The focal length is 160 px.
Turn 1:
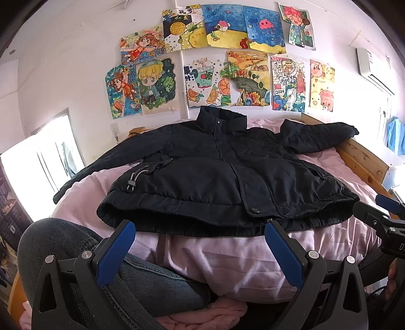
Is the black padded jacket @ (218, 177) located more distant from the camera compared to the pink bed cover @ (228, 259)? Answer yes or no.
Yes
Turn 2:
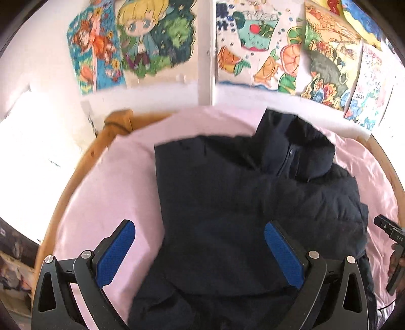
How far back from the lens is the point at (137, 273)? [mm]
Approximately 170 mm
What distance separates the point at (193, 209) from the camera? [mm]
Approximately 226 mm
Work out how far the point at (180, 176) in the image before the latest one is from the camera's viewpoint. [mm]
Approximately 250 mm
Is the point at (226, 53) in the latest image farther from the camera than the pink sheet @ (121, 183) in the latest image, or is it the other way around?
The point at (226, 53) in the latest image
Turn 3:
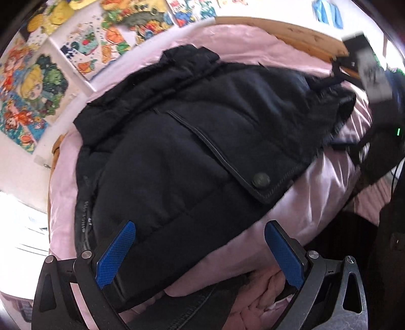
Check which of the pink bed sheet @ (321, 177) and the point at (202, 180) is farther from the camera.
The pink bed sheet @ (321, 177)
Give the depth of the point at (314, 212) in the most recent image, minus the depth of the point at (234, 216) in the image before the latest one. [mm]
-64 mm
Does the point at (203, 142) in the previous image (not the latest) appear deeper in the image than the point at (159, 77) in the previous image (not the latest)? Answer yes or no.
No
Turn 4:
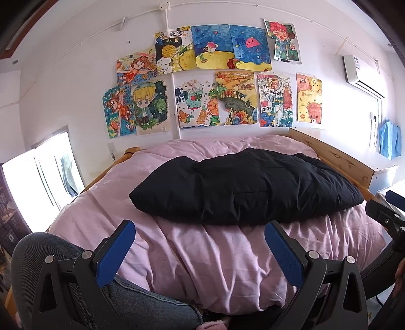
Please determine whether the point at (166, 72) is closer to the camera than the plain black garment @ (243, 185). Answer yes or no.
No
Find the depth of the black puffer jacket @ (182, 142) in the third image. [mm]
Approximately 152 mm
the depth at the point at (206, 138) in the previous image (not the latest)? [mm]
Approximately 153 mm
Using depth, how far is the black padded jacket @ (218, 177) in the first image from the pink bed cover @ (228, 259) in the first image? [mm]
Approximately 131 mm
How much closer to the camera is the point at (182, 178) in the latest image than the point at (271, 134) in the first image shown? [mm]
391 mm
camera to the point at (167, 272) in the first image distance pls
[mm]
Approximately 196 mm
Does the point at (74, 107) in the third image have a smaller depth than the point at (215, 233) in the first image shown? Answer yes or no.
No
